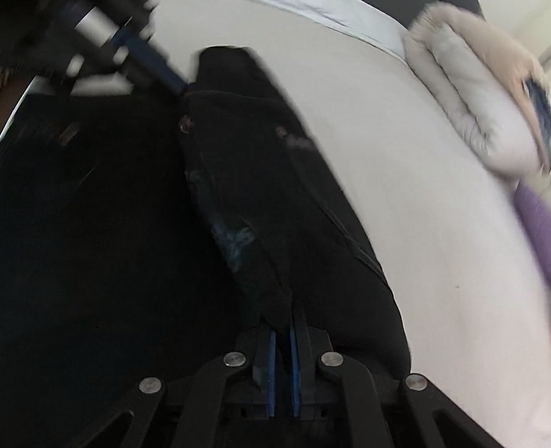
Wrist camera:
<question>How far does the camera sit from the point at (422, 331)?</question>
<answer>Approximately 0.25 meters.</answer>
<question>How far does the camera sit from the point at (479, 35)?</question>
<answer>Approximately 0.68 meters.</answer>
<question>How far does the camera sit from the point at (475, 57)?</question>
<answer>Approximately 0.72 meters.</answer>
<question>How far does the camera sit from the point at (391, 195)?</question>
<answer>Approximately 0.35 meters.</answer>
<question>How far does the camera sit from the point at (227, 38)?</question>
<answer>Approximately 0.41 meters.</answer>
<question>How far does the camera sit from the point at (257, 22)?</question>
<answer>Approximately 0.52 meters.</answer>
